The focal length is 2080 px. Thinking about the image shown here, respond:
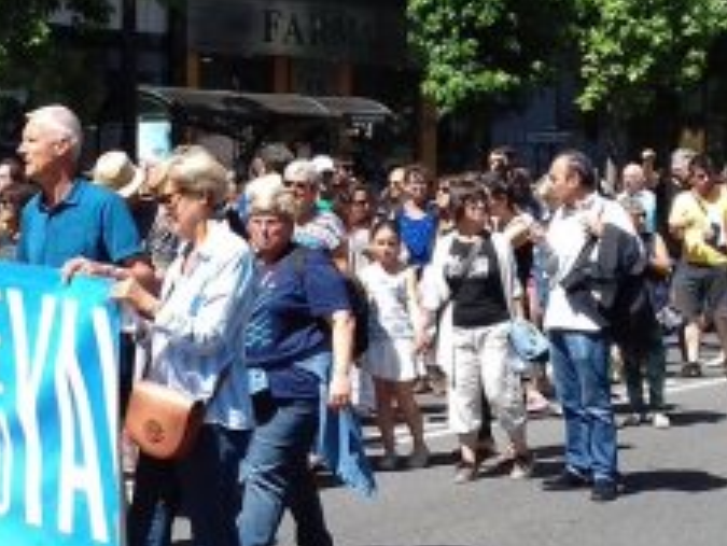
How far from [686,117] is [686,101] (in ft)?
3.66

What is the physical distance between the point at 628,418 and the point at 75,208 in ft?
26.9

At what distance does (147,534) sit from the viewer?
23.7 feet

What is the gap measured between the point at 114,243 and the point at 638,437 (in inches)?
282

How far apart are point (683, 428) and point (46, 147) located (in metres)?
8.04

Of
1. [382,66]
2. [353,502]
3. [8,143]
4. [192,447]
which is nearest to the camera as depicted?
[192,447]

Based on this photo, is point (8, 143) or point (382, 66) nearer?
point (8, 143)

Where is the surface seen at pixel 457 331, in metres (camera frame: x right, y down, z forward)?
(0.53, 0.33, 12.04)

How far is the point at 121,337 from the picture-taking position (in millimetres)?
7560

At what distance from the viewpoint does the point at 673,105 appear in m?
38.2

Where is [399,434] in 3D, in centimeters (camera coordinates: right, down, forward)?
(24, 111, 1447)

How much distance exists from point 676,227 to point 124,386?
11.4m

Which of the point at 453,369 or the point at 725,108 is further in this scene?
the point at 725,108

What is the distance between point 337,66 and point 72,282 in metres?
27.1

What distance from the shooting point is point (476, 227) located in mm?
12033

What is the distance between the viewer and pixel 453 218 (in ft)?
40.7

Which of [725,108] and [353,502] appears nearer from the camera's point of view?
[353,502]

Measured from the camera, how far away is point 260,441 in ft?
26.4

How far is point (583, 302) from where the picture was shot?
1120cm

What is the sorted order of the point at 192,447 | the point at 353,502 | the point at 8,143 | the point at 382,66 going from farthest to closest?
the point at 382,66
the point at 8,143
the point at 353,502
the point at 192,447

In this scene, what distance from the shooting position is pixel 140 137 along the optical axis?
19523 mm

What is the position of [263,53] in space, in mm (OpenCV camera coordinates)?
(-1548, -3408, 32245)

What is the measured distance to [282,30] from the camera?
32.5 metres
